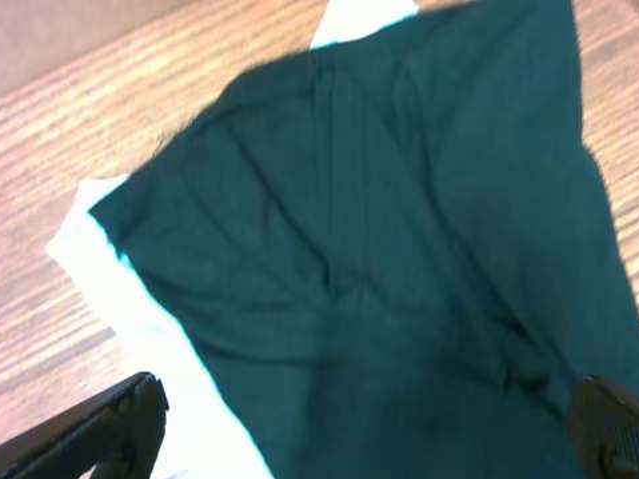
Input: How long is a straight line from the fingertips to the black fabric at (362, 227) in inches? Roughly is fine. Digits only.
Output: 6
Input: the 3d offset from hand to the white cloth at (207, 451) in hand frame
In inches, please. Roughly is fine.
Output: left by 3, then down by 5, then forward by 3
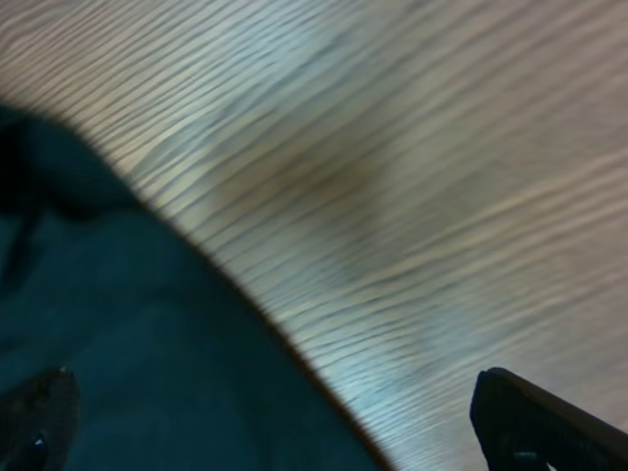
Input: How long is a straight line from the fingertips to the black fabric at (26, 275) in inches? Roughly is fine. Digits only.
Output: 9
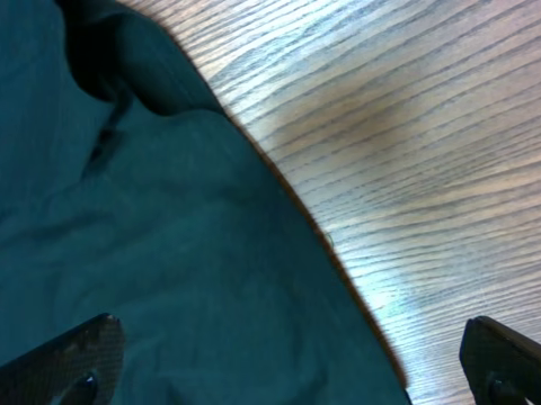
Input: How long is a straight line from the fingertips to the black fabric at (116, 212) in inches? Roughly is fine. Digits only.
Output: 8
